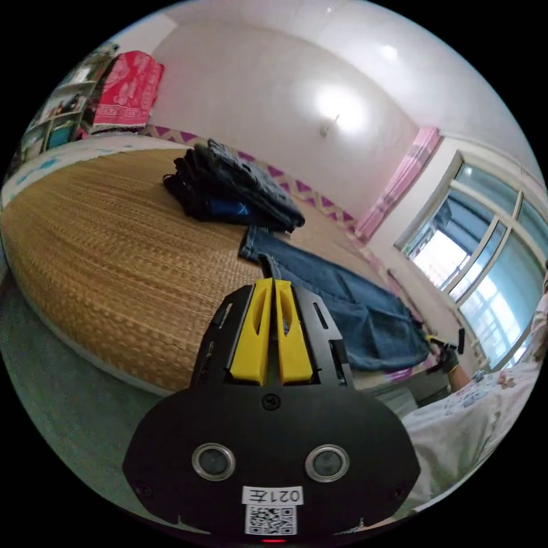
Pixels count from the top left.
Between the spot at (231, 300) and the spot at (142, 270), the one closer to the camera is the spot at (231, 300).
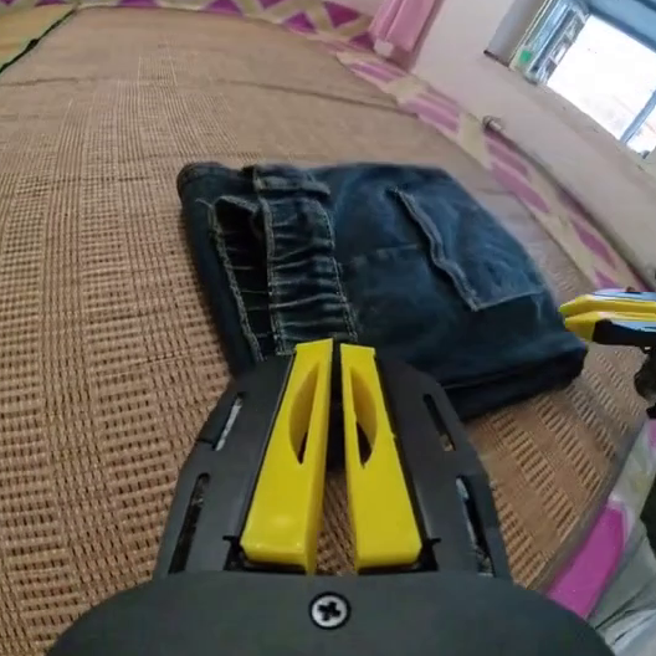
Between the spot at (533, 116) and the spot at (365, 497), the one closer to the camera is the spot at (365, 497).
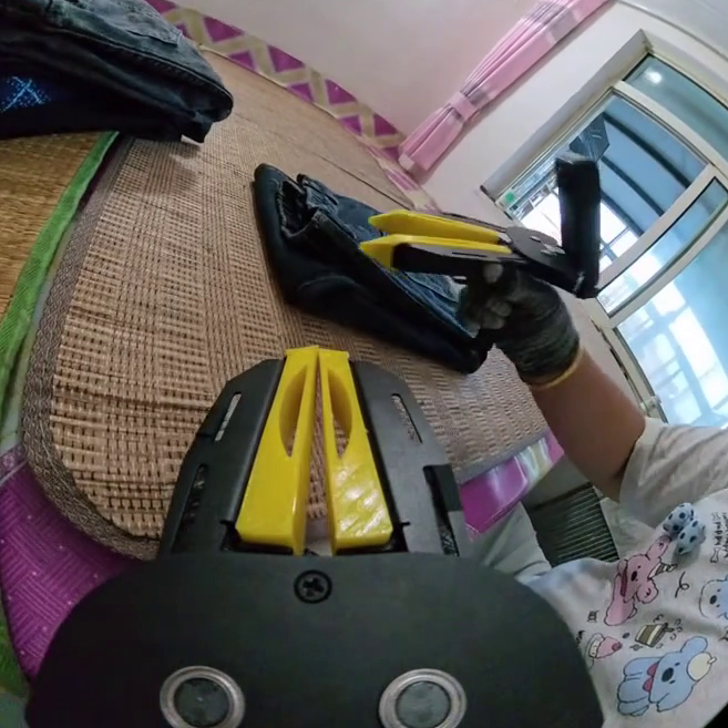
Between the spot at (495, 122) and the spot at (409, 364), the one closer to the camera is the spot at (409, 364).
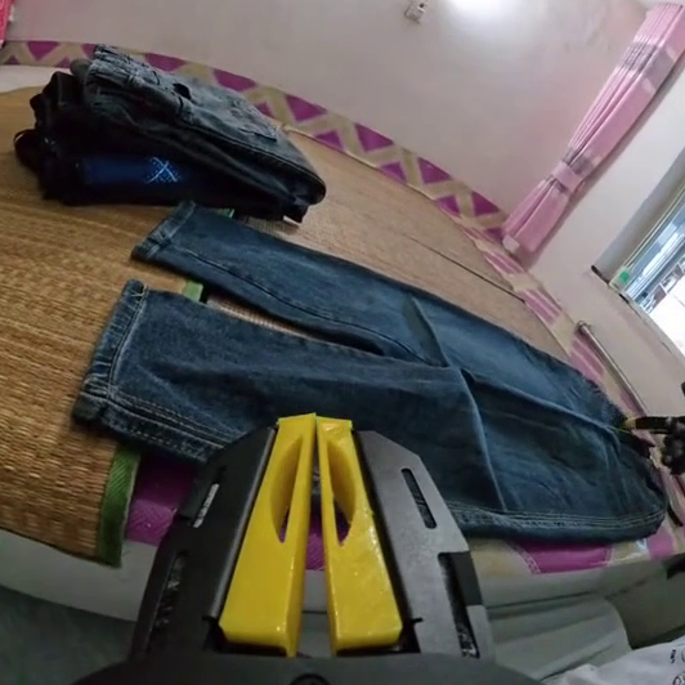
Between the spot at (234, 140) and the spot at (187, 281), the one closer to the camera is the spot at (187, 281).
